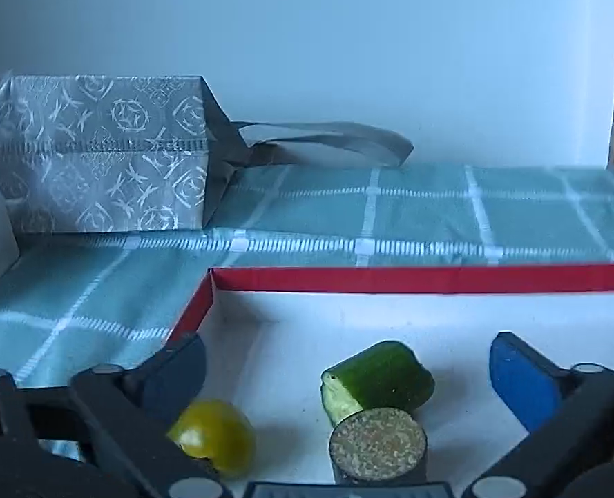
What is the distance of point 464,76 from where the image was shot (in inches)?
23.40

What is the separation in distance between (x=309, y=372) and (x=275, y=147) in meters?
0.295

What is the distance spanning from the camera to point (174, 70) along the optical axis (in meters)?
0.650

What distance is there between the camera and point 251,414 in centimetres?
22.9

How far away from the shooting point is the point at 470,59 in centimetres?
58.3

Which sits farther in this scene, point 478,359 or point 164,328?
point 164,328

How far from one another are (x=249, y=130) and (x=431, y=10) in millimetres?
282

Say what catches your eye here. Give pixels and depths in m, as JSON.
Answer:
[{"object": "red box", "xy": [456, 277], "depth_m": 0.270}]

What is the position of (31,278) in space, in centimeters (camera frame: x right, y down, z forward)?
(-20.7, 2.4, 34.9)

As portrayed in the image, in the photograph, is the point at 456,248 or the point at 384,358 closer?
the point at 384,358

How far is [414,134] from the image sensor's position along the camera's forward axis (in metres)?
0.640

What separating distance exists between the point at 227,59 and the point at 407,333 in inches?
19.34

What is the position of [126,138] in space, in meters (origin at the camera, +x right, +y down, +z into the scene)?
(-0.143, -0.085, 0.384)

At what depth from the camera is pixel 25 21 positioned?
642mm

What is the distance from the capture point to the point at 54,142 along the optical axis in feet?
1.262

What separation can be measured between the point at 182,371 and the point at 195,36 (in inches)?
23.65

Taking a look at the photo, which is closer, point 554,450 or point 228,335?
point 554,450

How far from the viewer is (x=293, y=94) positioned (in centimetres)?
64.2
